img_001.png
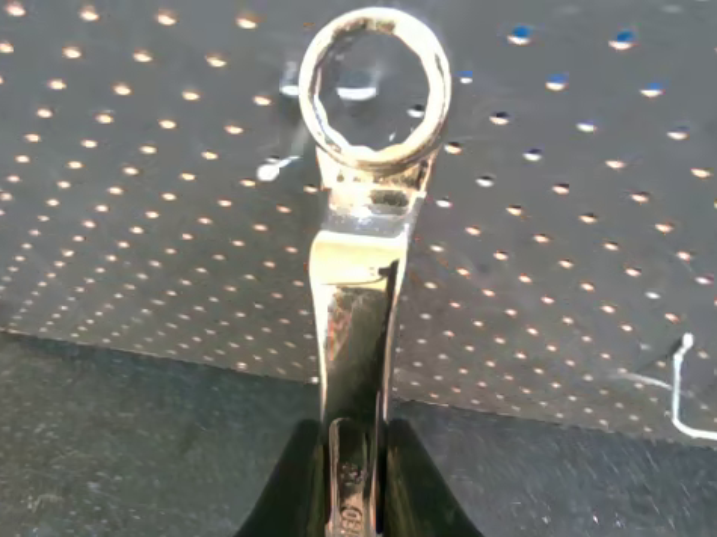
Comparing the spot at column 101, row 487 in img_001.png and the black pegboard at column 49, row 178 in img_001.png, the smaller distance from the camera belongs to the black pegboard at column 49, row 178 in img_001.png.
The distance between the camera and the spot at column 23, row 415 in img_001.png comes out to 32.6 cm.
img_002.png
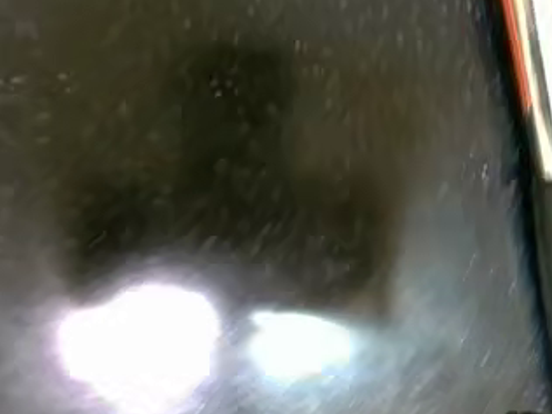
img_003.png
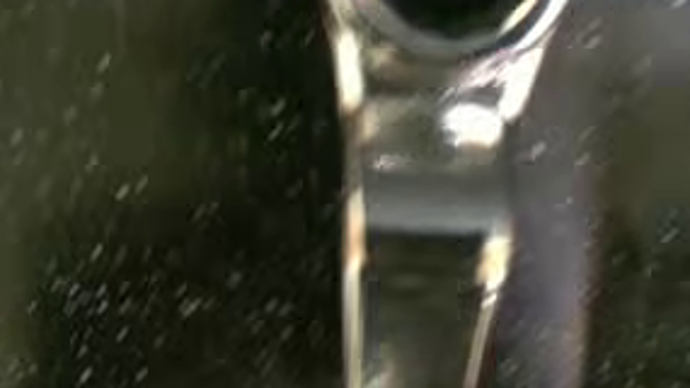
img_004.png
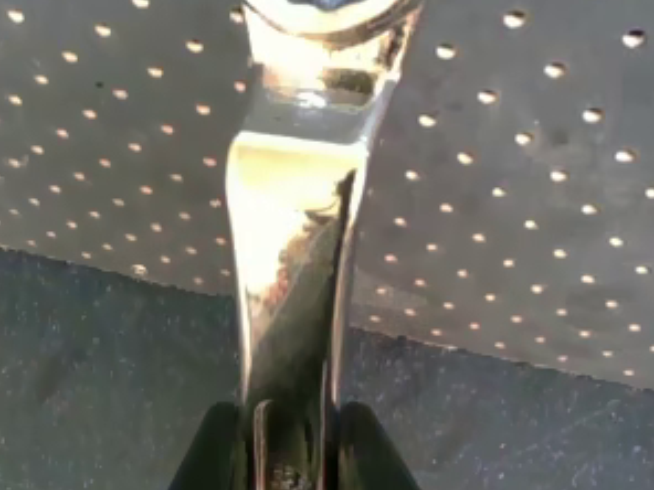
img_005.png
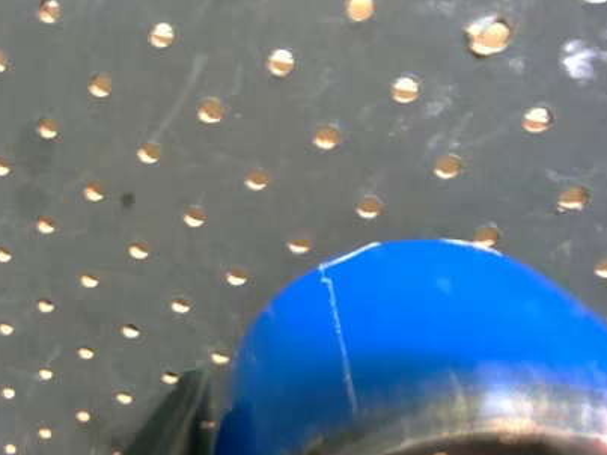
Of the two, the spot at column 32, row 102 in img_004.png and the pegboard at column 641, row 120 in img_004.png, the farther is the spot at column 32, row 102 in img_004.png.
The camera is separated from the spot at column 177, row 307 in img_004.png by 31.7 cm.
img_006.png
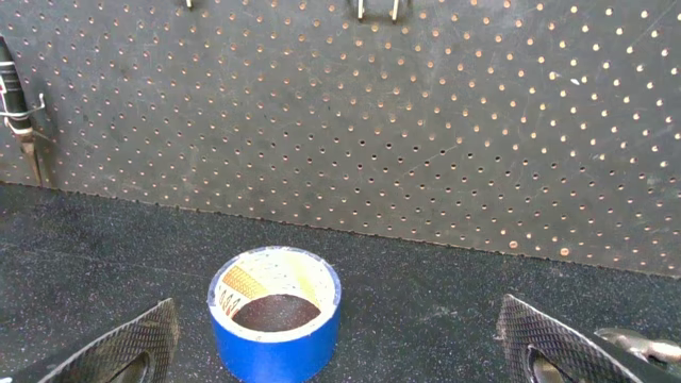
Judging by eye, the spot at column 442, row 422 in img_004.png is 30.2 cm from the camera.
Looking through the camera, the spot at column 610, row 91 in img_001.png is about 14.1 cm away.
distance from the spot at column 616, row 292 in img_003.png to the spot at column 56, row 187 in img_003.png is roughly 6.2 cm
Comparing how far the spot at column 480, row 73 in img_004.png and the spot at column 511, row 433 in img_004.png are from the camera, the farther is the spot at column 511, row 433 in img_004.png.
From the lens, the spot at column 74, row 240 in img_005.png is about 13.6 cm away.
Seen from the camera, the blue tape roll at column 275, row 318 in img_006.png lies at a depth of 28.1 cm.
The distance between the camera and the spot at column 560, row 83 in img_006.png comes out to 29.2 cm.
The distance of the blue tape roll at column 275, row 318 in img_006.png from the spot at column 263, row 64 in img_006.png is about 22.7 cm.
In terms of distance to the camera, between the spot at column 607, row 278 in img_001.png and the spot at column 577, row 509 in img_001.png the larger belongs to the spot at column 577, row 509 in img_001.png.
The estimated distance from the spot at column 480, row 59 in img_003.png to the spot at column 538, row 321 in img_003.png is 3.0 cm.
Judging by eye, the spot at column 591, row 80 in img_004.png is 17.1 cm from the camera.
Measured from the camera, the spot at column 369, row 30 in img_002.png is 13.7 cm away.
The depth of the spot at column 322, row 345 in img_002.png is 15.0 cm.
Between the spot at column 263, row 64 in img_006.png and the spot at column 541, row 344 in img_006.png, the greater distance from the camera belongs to the spot at column 263, row 64 in img_006.png.
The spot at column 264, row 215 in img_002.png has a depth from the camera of 14.3 cm.
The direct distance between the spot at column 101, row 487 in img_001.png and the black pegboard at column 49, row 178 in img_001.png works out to 19.9 cm.
